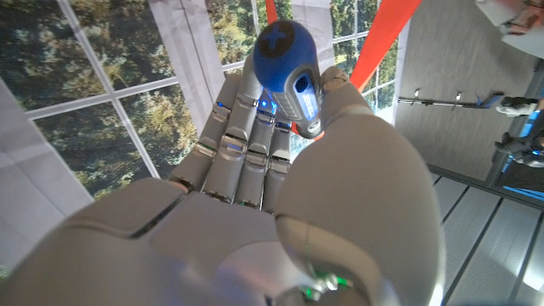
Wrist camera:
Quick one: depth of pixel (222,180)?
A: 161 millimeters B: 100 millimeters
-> B
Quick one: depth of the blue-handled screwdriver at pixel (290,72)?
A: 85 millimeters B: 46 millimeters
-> A
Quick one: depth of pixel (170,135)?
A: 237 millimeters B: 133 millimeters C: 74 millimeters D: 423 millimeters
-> D
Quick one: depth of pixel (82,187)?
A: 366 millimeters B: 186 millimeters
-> A
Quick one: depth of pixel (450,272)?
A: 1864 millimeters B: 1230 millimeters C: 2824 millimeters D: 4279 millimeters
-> B
